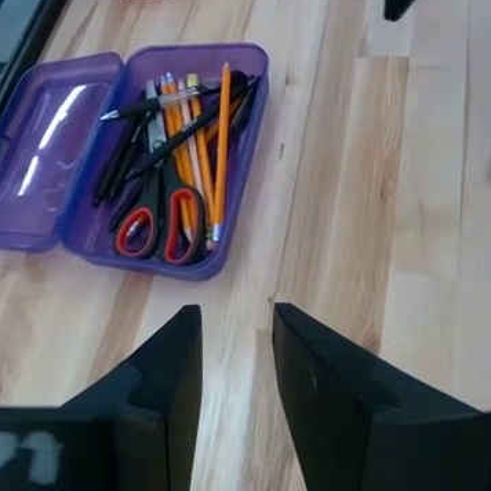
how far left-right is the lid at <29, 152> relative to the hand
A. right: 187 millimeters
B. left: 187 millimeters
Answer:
B.
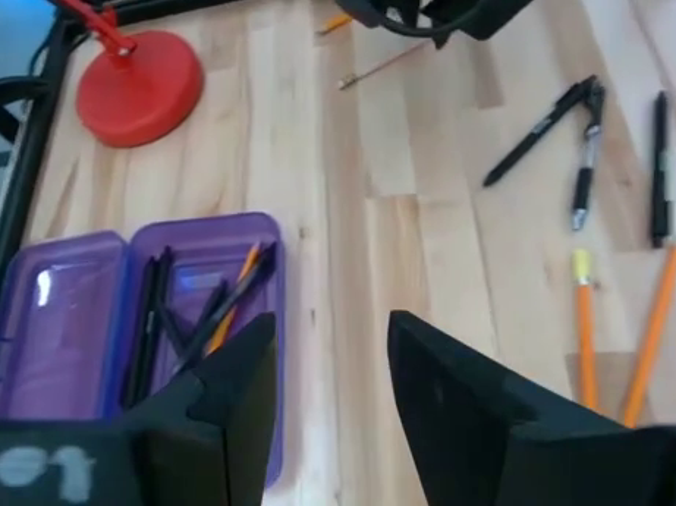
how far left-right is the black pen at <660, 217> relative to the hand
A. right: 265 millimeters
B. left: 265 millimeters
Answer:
A.
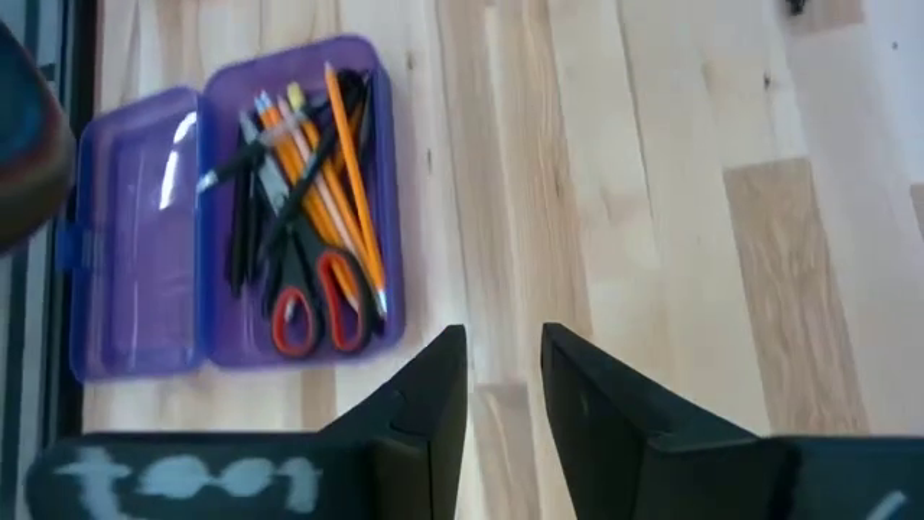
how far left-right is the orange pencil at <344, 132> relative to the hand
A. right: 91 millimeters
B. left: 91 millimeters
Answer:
B.
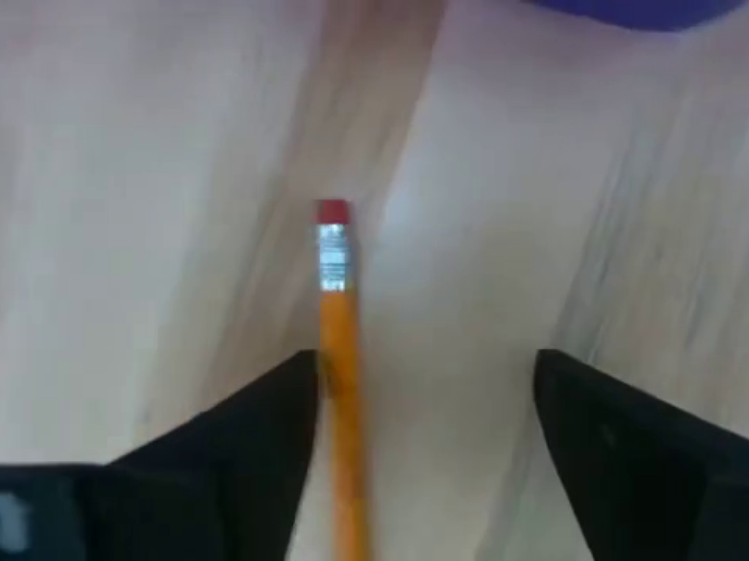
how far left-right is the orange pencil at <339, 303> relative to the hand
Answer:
Left: 20 millimeters
